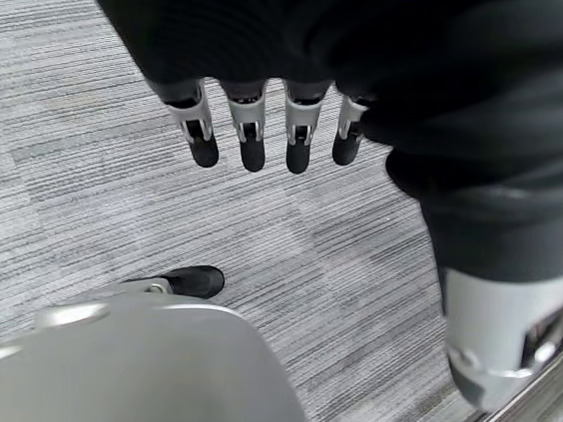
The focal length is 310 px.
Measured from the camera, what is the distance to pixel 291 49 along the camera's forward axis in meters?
0.067

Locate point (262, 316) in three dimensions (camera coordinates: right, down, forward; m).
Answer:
(-0.040, 0.218, 0.625)

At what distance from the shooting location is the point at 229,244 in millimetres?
631

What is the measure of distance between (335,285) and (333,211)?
17.0 cm

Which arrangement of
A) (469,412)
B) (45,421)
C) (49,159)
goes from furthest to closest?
(469,412) → (49,159) → (45,421)

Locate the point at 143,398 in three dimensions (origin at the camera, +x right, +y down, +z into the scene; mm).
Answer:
(-68, 92, 149)

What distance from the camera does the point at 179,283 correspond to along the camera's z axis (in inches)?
21.87

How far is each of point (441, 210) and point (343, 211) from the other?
687 millimetres

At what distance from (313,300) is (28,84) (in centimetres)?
66.5

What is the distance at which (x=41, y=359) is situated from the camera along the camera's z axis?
6.28 inches

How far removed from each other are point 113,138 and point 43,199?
157 millimetres

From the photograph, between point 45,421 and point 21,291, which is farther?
point 21,291

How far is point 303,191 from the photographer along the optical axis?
2.311 feet

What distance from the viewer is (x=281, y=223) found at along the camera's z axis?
675mm

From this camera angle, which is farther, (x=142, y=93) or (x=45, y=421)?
(x=142, y=93)

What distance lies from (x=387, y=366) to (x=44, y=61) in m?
0.924

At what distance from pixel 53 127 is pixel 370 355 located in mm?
778

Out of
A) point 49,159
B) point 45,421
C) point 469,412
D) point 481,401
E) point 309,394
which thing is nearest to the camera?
point 481,401

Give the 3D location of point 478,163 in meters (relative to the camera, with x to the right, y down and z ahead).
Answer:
(0.030, -0.007, 0.047)

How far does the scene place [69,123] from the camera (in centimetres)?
58.5

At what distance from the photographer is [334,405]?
0.636 m

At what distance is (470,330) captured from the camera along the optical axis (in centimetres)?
6.1
